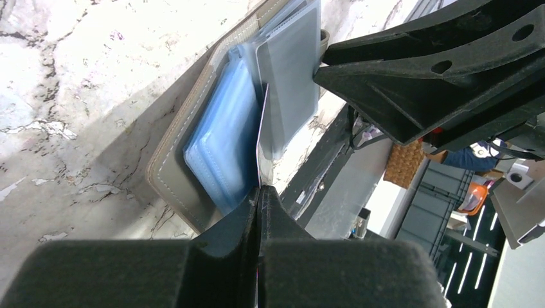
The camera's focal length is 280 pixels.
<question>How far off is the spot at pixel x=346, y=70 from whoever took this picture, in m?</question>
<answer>0.177</answer>
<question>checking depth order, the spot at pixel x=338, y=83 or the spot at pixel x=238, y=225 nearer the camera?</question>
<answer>spot at pixel x=238, y=225</answer>
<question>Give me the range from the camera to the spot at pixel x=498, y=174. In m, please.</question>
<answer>2.374</answer>
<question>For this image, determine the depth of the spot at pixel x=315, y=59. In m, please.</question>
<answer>0.186</answer>
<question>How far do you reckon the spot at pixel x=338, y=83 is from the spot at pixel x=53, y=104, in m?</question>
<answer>0.156</answer>
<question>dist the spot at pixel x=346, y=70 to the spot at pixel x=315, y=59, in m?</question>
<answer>0.023</answer>
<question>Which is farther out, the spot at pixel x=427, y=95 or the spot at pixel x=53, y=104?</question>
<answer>spot at pixel x=427, y=95</answer>
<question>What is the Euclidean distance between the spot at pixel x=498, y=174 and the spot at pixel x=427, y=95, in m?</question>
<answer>2.875</answer>
